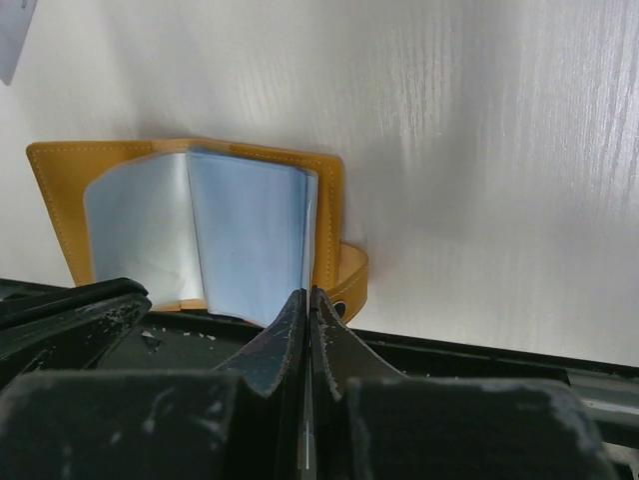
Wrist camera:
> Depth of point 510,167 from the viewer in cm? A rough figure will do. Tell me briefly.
Looking through the camera, point 510,167 is about 14 cm away.
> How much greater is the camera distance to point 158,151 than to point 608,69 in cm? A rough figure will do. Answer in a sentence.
Along the optical axis, point 158,151 lies beyond point 608,69 by 7 cm.
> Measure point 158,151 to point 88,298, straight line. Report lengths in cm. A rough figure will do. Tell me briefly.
As the crow flies, point 158,151 to point 88,298 is 8 cm.
